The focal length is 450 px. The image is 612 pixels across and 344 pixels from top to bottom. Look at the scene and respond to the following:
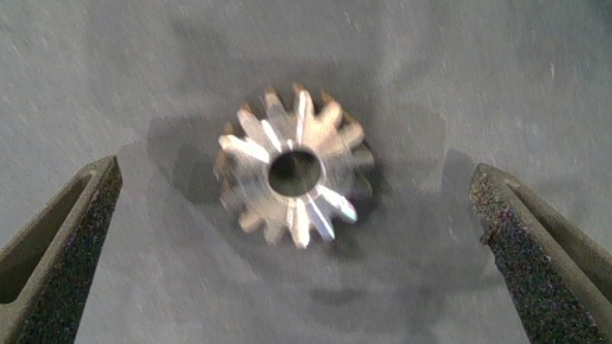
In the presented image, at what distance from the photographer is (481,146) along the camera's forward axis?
155 millimetres

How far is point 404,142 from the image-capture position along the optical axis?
0.15m

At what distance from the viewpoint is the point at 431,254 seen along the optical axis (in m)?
0.17

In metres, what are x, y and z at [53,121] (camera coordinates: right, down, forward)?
(-0.080, -0.016, 0.136)

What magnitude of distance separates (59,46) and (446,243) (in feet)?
0.47

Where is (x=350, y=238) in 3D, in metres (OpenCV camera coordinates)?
(0.015, 0.023, 0.159)

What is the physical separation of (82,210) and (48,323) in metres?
0.03

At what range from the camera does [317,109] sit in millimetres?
144

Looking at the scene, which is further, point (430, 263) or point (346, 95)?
point (430, 263)

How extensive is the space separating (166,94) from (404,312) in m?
0.12

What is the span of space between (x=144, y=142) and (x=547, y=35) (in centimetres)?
12.9

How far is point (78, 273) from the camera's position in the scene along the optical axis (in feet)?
0.30

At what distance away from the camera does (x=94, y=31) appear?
0.426 feet

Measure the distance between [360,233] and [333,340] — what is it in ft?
0.15

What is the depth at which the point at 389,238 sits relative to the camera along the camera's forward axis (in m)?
0.16

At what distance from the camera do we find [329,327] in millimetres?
169

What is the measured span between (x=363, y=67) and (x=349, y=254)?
2.52 inches

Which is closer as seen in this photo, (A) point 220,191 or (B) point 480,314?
(A) point 220,191

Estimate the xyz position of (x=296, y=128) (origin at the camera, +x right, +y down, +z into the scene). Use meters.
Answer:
(-0.003, -0.012, 0.122)

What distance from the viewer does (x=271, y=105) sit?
0.12 meters
